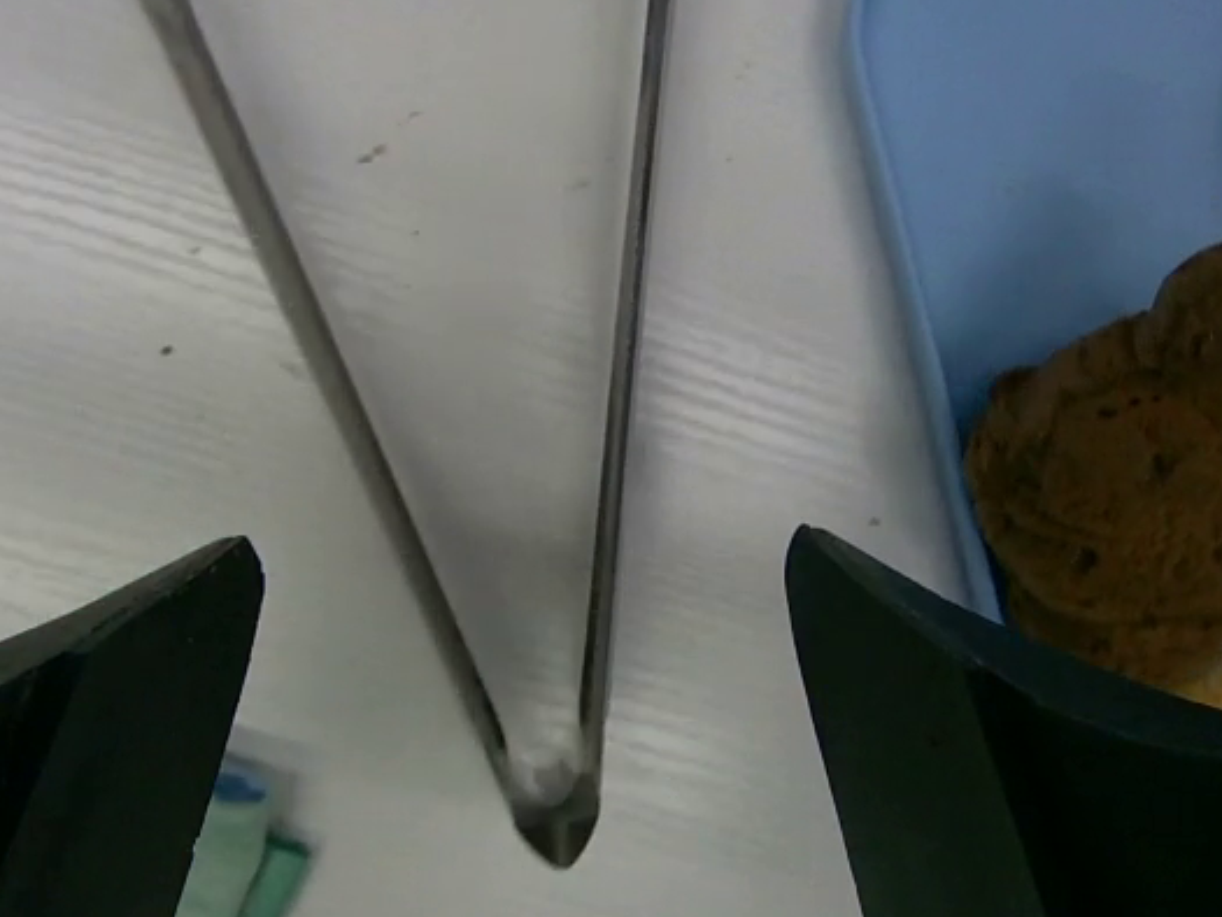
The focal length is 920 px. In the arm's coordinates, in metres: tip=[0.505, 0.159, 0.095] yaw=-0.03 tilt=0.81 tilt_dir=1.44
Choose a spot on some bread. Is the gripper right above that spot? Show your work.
Bread: at (1132, 459)
Going straight down, the gripper lands at: (504, 495)
Offset right in the picture ≈ 0.112 m
Offset up in the picture ≈ 0.011 m
Picture right, in the arm's axes = (cos(yaw), sin(yaw)) = (cos(-0.03), sin(-0.03)) = (1.000, -0.030)
Picture up, in the arm's axes = (-sin(yaw), cos(yaw)) = (0.030, 1.000)
Move = offset right × picture right + offset up × picture up = 0.112 × (1.000, -0.030) + 0.011 × (0.030, 1.000) = (0.112, 0.008) m
Goal = tip + move = (0.505, 0.159) + (0.112, 0.008) = (0.617, 0.167) m
Length of the move = √(0.112² + 0.008²) = 0.112 m
Lined up (within 0.02 m)? 0.112 ≥ 0.02, so no
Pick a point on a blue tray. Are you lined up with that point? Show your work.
Blue tray: at (1074, 29)
Going straight down, the gripper lands at: (504, 495)
Offset right in the picture ≈ 0.133 m
Offset up in the picture ≈ 0.105 m
Picture right, in the arm's axes = (cos(yaw), sin(yaw)) = (cos(-0.03), sin(-0.03)) = (1.000, -0.030)
Picture up, in the arm's axes = (-sin(yaw), cos(yaw)) = (0.030, 1.000)
Move = offset right × picture right + offset up × picture up = 0.133 × (1.000, -0.030) + 0.105 × (0.030, 1.000) = (0.136, 0.101) m
Goal = tip + move = (0.505, 0.159) + (0.136, 0.101) = (0.641, 0.260) m
Length of the move = √(0.136² + 0.101²) = 0.169 m
Lined up (within 0.02 m)? 0.169 ≥ 0.02, so no
